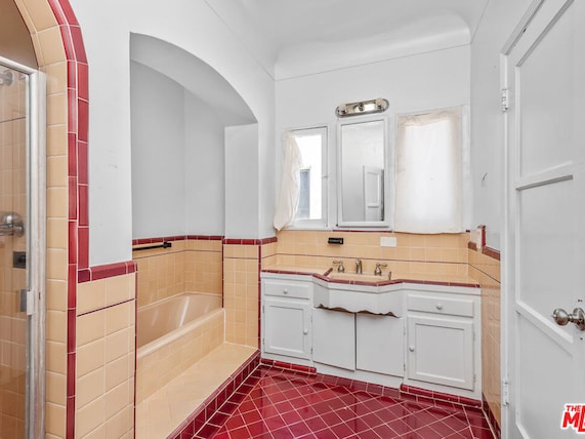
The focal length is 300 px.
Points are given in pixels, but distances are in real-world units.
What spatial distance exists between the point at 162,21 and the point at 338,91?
1698mm

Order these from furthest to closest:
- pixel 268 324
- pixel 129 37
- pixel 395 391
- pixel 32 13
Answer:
pixel 268 324 → pixel 395 391 → pixel 129 37 → pixel 32 13

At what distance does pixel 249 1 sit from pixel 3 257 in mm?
2267

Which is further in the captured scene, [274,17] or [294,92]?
[294,92]

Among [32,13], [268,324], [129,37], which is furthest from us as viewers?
[268,324]

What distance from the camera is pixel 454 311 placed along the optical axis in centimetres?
219

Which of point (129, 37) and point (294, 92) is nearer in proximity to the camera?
point (129, 37)

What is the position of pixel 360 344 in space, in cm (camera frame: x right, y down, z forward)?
(53, 99, 242)

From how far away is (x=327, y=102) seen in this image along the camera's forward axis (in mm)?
2901

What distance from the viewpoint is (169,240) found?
311cm

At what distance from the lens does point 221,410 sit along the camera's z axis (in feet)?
6.60

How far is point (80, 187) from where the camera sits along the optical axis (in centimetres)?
119

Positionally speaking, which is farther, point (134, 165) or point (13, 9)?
point (134, 165)

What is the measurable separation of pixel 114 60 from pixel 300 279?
1977 millimetres

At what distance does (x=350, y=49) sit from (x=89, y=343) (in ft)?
9.56

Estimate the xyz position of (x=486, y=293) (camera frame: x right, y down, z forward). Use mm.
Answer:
(1262, 486, 2016)

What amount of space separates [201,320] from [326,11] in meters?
2.71

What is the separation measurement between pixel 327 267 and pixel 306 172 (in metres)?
0.94

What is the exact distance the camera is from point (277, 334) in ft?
8.80

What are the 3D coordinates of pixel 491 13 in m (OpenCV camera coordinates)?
(1.24, -1.29, 1.93)

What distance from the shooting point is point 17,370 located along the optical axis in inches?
46.8

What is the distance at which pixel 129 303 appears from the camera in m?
1.39

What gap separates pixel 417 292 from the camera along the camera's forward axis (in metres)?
2.30
